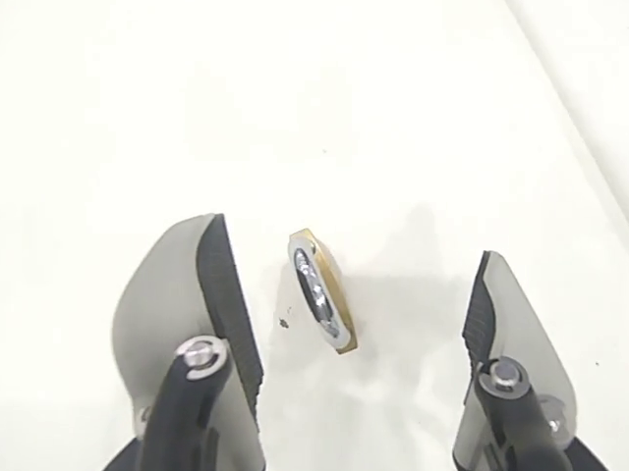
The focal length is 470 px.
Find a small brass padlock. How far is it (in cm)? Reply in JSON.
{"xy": [321, 306], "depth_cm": 16.8}
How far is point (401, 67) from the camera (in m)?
0.200
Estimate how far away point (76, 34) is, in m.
0.203
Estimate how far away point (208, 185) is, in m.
0.199
